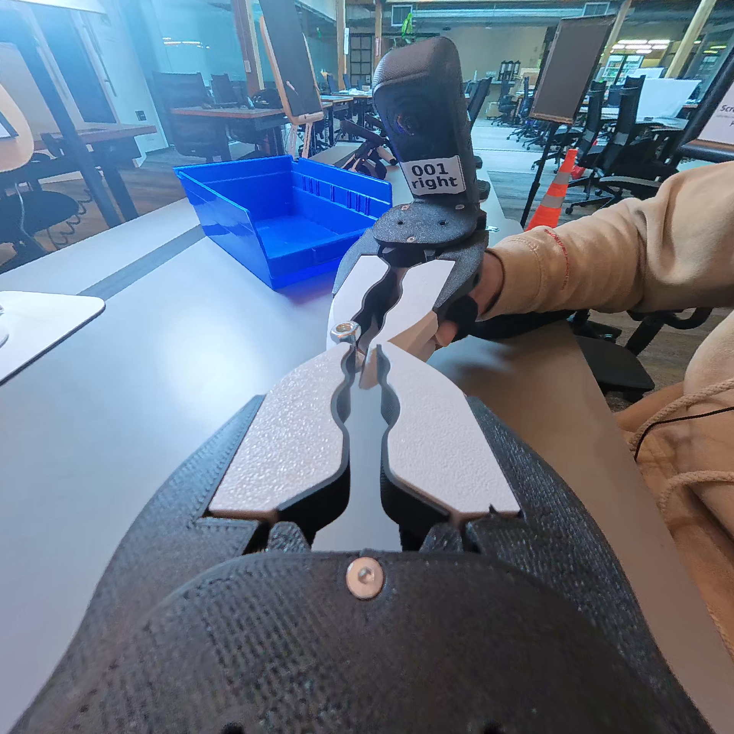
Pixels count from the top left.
Taking depth into account, what's the distance between pixel (612, 43) and pixel (694, 395)?
[A] 213 in
[B] 315 in
[B] 315 in
What's the as-the-crow-flies distance from pixel (619, 488) to the nut at (346, 332)?
[A] 4 in
[B] 9 in
[C] 2 in
[B] 9 in
how far is pixel (12, 254) from pixel (147, 17) in real life
[A] 43 in
[B] 179 in
[C] 88 in
[D] 365 in
[B] 179 in
What distance separates the nut at (346, 332) from the camera?
[A] 4 in
[B] 9 in
[C] 6 in
[D] 13 in
[C] 6 in
How far is pixel (694, 395) from where the picture was taken?
[A] 9 in
[B] 15 in
[A] 9 in
